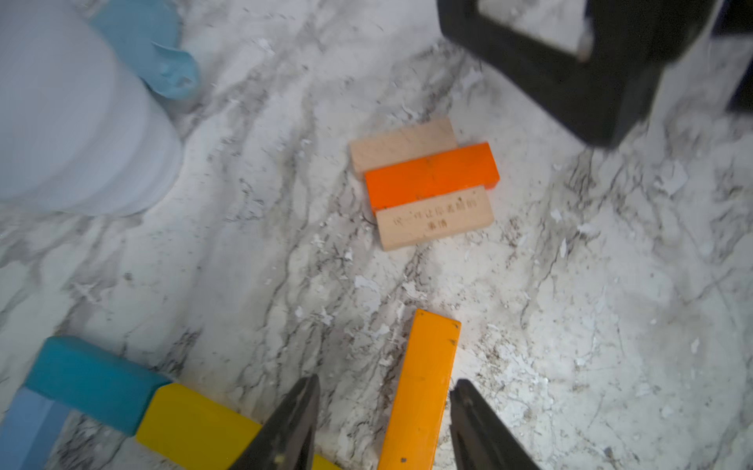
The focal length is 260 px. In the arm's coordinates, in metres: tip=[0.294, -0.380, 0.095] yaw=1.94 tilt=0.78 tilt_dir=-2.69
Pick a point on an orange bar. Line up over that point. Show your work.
Orange bar: pixel (427, 377)
Spot straight below the gripper: (391, 361)
Gap right in the image: about 0.021 m
Gap up in the image: about -0.006 m
Image right, in the arm's axes = (cos(yaw), sin(yaw)) = (cos(1.94), sin(1.94)) = (-0.361, 0.933)
Image up, in the arm's axes = (-sin(yaw), cos(yaw)) = (-0.933, -0.361)
Move = gap right * image right + gap up * image up = 0.021 * (-0.361, 0.933) + (-0.006) * (-0.933, -0.361) = (-0.002, 0.022) m
Target = tip + move = (0.294, -0.380) + (-0.002, 0.022) = (0.292, -0.358) m
Length of the move = sqrt((-0.002)^2 + 0.022^2) = 0.022 m
Lined up to begin with (within 0.02 m)? 0.022 >= 0.02, so no
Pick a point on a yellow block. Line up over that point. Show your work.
Yellow block: pixel (195, 426)
Spot straight below the gripper: (391, 361)
Gap right in the image: about -0.113 m
Gap up in the image: about -0.030 m
Image right, in the arm's axes = (cos(yaw), sin(yaw)) = (cos(1.94), sin(1.94)) = (-0.361, 0.933)
Image up, in the arm's axes = (-sin(yaw), cos(yaw)) = (-0.933, -0.361)
Move = gap right * image right + gap up * image up = -0.113 * (-0.361, 0.933) + (-0.030) * (-0.933, -0.361) = (0.069, -0.095) m
Target = tip + move = (0.294, -0.380) + (0.069, -0.095) = (0.363, -0.475) m
Length of the move = sqrt(0.069^2 + (-0.095)^2) = 0.117 m
Lined up to begin with (within 0.02 m)? 0.117 >= 0.02, so no
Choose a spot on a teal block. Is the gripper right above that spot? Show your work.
Teal block: pixel (90, 382)
Spot straight below the gripper: (391, 361)
Gap right in the image: about -0.190 m
Gap up in the image: about -0.010 m
Image right, in the arm's axes = (cos(yaw), sin(yaw)) = (cos(1.94), sin(1.94)) = (-0.361, 0.933)
Image up, in the arm's axes = (-sin(yaw), cos(yaw)) = (-0.933, -0.361)
Move = gap right * image right + gap up * image up = -0.190 * (-0.361, 0.933) + (-0.010) * (-0.933, -0.361) = (0.078, -0.174) m
Target = tip + move = (0.294, -0.380) + (0.078, -0.174) = (0.372, -0.554) m
Length of the move = sqrt(0.078^2 + (-0.174)^2) = 0.191 m
Lined up (within 0.02 m)? 0.191 >= 0.02, so no
